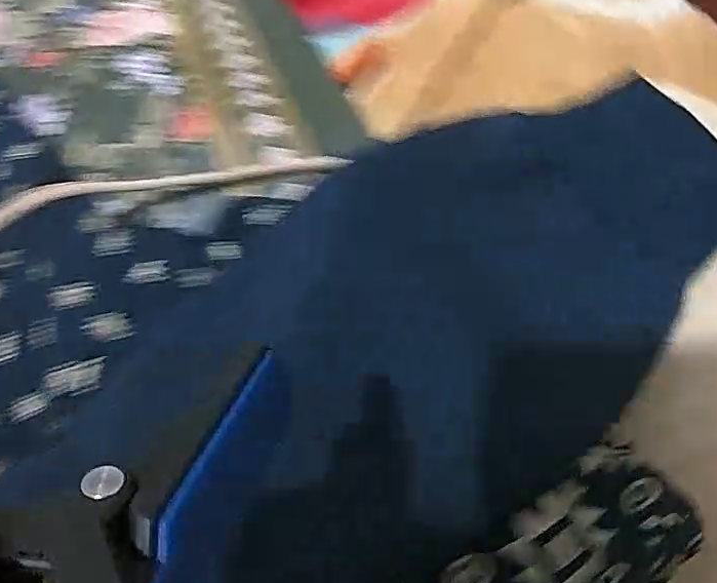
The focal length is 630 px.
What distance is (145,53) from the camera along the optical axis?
29.5 centimetres

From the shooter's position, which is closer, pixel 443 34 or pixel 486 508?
pixel 486 508

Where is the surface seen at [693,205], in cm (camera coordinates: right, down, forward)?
(11.3, -2.7, 19.1)

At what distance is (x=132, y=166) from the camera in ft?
0.87

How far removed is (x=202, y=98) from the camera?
27.2cm

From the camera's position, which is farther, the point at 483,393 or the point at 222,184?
the point at 222,184

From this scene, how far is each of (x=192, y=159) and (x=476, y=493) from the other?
0.575 ft

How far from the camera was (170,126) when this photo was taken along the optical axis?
0.879 feet

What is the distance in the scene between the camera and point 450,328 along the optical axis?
180mm

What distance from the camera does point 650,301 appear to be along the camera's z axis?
0.18 meters

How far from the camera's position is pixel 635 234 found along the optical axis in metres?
0.19

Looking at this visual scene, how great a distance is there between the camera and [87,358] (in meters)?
0.21

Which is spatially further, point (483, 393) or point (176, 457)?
point (483, 393)

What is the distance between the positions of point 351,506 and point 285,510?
0.02 m

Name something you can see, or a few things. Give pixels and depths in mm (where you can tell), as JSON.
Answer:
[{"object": "navy dotted cloth", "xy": [40, 301], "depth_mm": 217}, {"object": "white cord", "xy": [164, 184]}, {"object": "dark navy garment", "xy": [481, 260], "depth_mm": 190}]

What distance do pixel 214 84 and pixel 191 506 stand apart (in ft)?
0.76

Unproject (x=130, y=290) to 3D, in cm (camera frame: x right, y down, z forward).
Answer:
(-8.1, 0.2, 21.3)

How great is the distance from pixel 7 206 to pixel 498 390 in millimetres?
192
